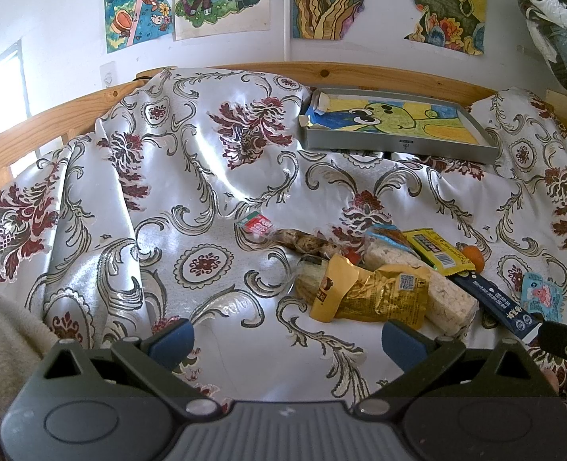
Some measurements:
Q1. depth of the spot at pixel (363, 102)
A1. 62.4 centimetres

Q2. The spot at pixel (363, 102) is how far from the spot at pixel (459, 326)?
A2. 55.8 centimetres

Q3. distance camera the spot at pixel (459, 326)
A3. 21.9 centimetres

Q4. In the actual world, the spot at pixel (306, 93) is how far from the spot at pixel (370, 273)?
A4. 47.9 centimetres

Q5. how far away is the spot at pixel (500, 61) from the spot at pixel (272, 180)
A5. 76.5 centimetres

